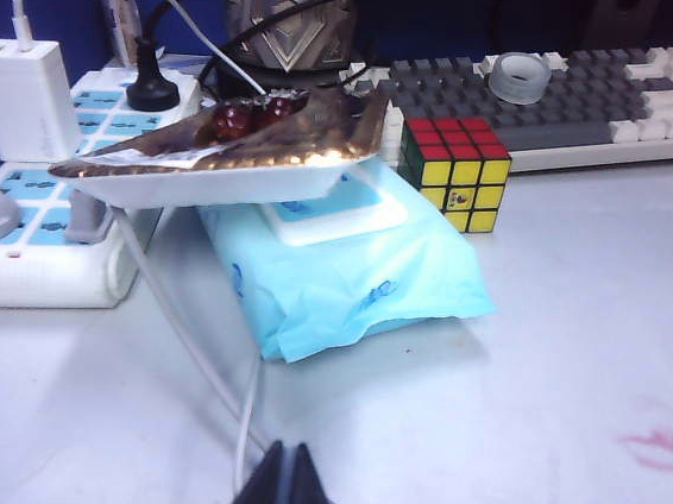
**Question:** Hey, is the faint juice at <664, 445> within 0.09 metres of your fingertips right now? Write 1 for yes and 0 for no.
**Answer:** 0

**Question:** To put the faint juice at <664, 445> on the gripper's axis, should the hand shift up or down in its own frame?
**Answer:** down

